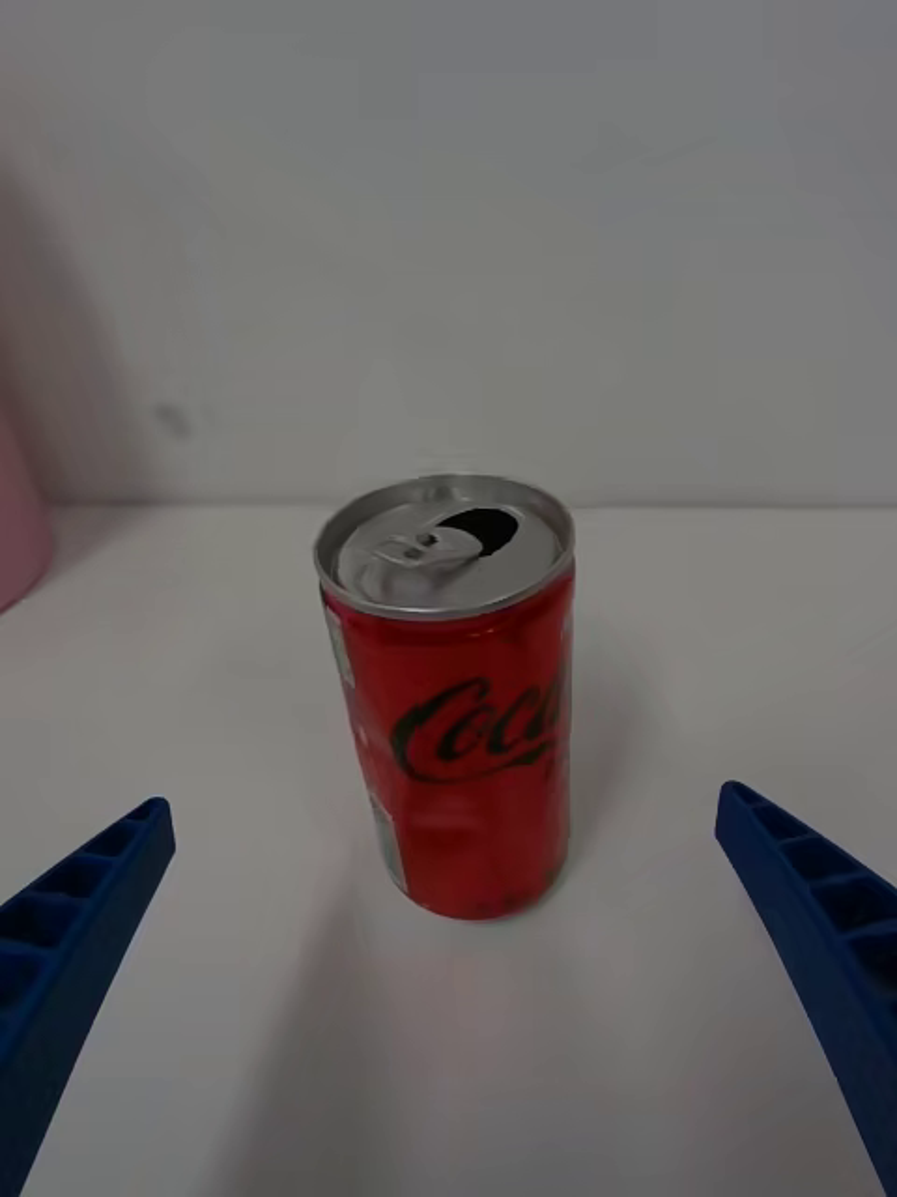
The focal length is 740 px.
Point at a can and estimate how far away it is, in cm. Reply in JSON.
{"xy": [460, 721], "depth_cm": 14.5}
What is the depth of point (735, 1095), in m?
0.153
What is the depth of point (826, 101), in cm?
26.0
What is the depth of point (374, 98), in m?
0.282
